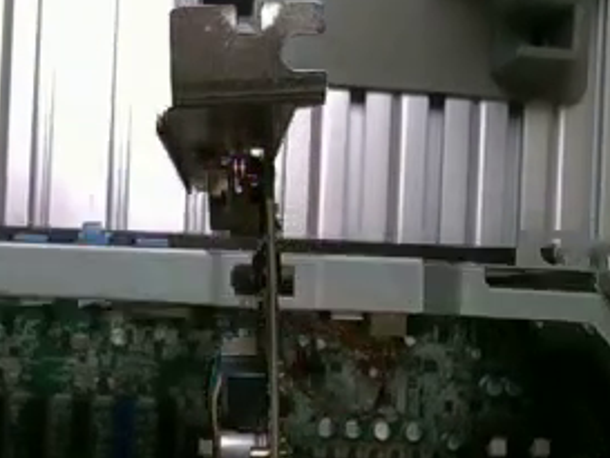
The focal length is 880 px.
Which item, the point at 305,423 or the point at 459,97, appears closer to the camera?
the point at 305,423

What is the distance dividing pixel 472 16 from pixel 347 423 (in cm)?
21.2

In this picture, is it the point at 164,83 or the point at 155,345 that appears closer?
the point at 155,345

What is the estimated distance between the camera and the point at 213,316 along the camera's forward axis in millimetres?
418

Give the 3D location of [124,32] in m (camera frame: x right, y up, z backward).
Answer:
(-0.092, 0.099, -0.442)

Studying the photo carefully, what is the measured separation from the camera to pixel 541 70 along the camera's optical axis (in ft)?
1.445

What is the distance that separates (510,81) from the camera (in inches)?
18.07

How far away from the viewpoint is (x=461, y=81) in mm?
462

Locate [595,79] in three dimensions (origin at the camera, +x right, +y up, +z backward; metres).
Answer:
(0.144, 0.075, -0.479)

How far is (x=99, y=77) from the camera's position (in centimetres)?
43.9

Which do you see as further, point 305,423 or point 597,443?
point 305,423

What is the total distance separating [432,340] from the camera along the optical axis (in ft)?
1.420

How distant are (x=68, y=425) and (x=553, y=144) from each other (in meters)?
0.280

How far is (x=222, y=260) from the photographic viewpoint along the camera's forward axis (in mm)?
270

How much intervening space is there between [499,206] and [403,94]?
7.4 cm

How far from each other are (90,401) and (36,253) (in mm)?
161

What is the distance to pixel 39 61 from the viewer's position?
0.435m
